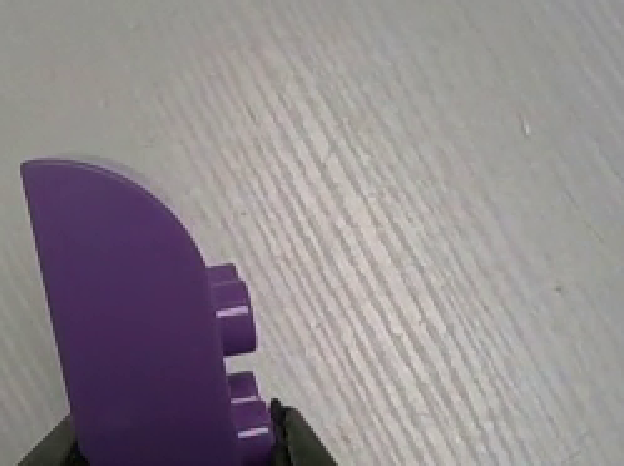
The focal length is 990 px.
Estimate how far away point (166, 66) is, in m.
0.26
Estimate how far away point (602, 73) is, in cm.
26.1
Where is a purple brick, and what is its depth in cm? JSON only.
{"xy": [144, 369], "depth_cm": 11.7}
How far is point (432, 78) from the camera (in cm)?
26.2
